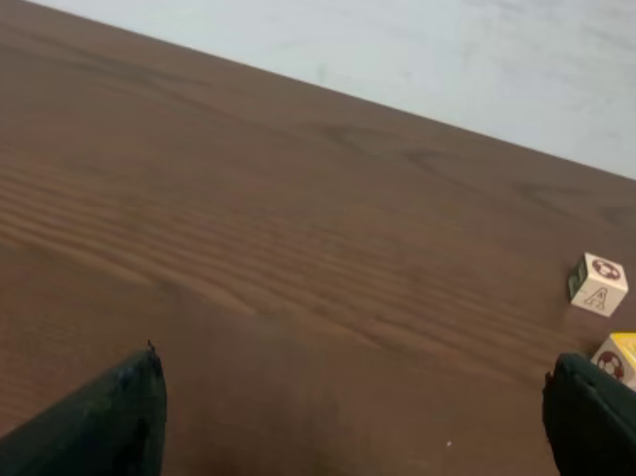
[request] Would a move to the left bring the gripper in line with the pale hammer block at pixel (628, 357)? Answer yes or no.
[reply] No.
[request] Side offset from my fingertips to the plain whitish block at pixel (598, 276) in inches?
[reply] right 6.8
[request] In this picture, how far from the camera is the plain whitish block at pixel (598, 276) in inches? Digits only.
[reply] 15.3
[request] how much further forward from the jaw tips to the pale hammer block at pixel (628, 357)
Give it in inches. Digits only.
[reply] 6.9
